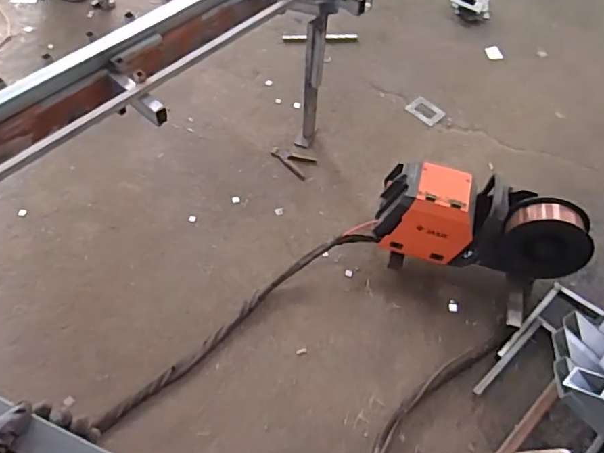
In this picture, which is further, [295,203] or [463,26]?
[463,26]

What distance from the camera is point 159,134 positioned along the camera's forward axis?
196.9 centimetres

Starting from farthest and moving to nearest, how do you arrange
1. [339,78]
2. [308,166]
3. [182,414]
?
[339,78] → [308,166] → [182,414]

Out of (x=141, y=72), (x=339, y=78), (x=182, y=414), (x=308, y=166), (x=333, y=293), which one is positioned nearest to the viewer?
(x=141, y=72)

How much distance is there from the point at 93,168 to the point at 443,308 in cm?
130.9

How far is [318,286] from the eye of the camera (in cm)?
170.6

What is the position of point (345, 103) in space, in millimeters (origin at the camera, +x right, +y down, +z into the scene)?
(174, -495, 2095)

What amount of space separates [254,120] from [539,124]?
43.96 inches

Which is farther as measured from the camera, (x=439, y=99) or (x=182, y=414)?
(x=439, y=99)

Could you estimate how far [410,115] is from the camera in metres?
2.110

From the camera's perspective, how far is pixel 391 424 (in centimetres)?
148.1

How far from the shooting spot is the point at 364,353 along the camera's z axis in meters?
1.612

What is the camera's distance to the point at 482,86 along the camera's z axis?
2.171m

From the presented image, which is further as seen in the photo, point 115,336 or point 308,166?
point 308,166

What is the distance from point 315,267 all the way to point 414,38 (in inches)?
46.23

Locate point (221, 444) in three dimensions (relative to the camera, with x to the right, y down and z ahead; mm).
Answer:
(-226, 611, 1442)

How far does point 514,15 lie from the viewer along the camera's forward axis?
239.2 cm

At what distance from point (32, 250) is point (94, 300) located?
287mm

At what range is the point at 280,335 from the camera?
163.2cm

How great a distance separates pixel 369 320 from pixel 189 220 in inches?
27.81

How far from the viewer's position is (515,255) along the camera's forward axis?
1.566 metres

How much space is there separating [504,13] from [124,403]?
2255mm

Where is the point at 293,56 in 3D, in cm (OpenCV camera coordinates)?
(-3.8, -71.9, 218.6)
